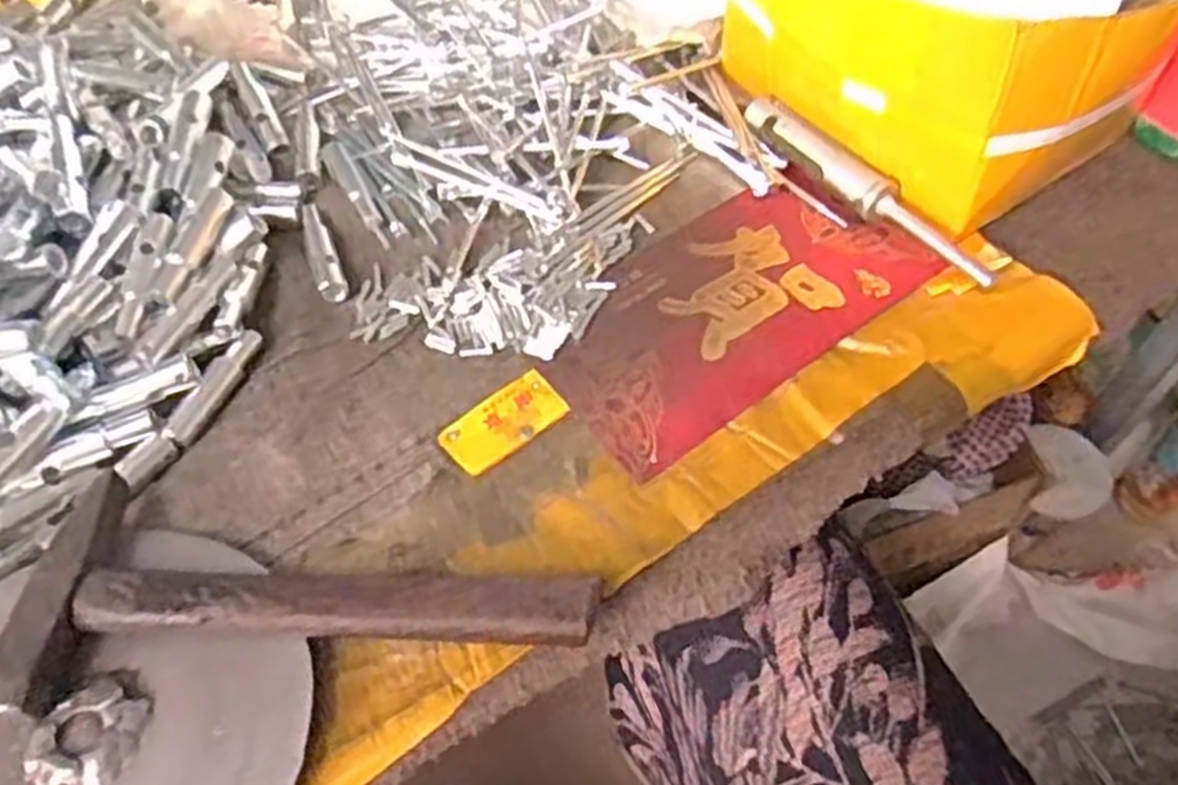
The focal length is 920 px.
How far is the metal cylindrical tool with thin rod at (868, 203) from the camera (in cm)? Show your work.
Opposite edges: (752, 99), (986, 287)
Physical size: about 12.8 cm
Size in the image = sqrt((986 - 752)^2 + (287 - 99)^2) = 300 px
Distance = focal length * physical size / size in the image = 920 * 12.8 / 300 = 39.3 cm
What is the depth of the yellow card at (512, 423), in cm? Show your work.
Opposite edges: (451, 460), (553, 388)
Physical size: about 4.6 cm
Size in the image = sqrt((553 - 451)^2 + (460 - 388)^2) = 125 px
Distance = focal length * physical size / size in the image = 920 * 4.6 / 125 = 33.9 cm
